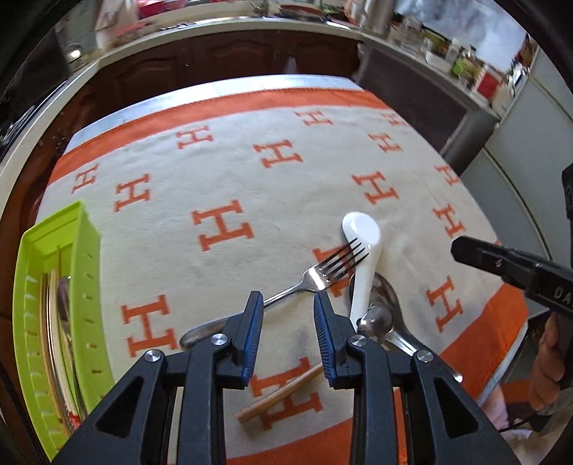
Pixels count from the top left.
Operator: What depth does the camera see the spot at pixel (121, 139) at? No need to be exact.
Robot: 25 cm.
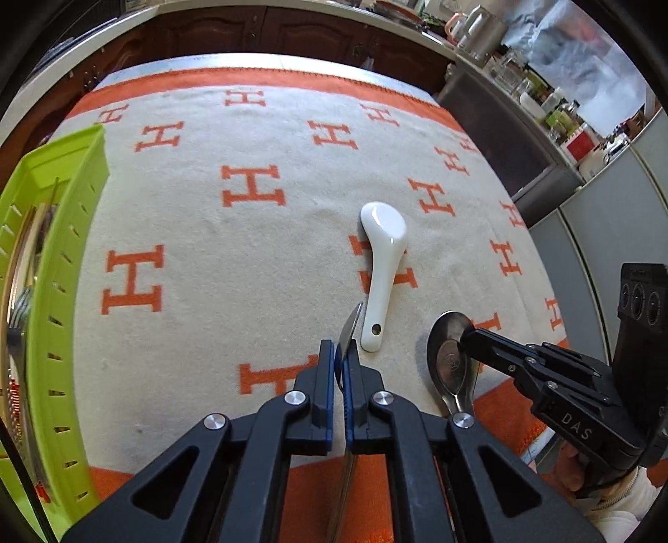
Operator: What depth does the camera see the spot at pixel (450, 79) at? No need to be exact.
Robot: 70 cm.
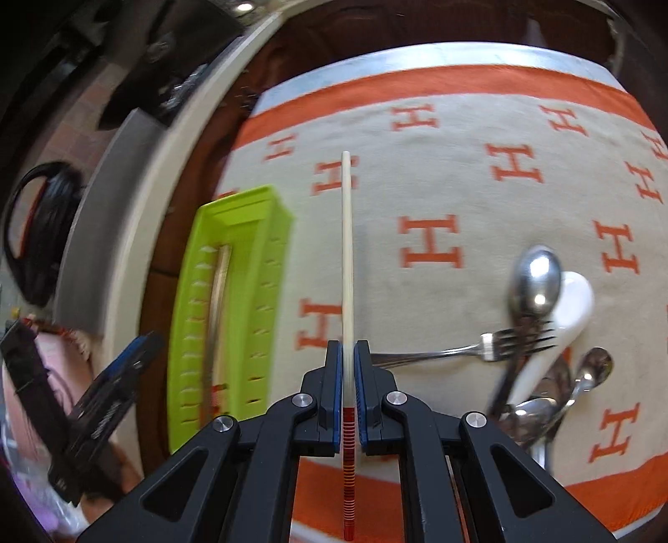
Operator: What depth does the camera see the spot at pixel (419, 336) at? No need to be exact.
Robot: 18 cm.
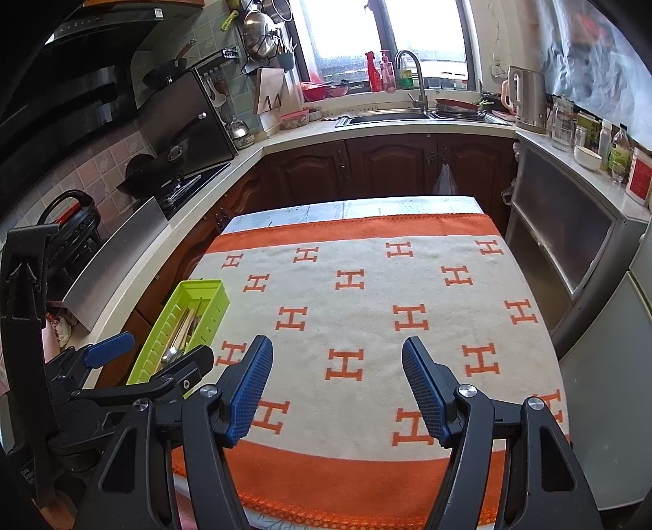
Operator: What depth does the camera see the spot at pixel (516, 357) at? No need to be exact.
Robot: 25 cm.
